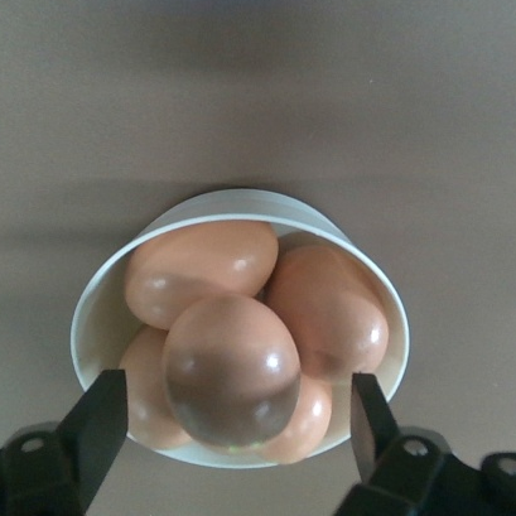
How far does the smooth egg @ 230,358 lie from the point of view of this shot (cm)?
13.9cm
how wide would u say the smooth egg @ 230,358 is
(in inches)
1.6in
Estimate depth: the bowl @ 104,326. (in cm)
18.1cm
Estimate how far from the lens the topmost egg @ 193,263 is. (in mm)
162mm
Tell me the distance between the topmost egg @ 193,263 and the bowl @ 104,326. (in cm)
4.9cm
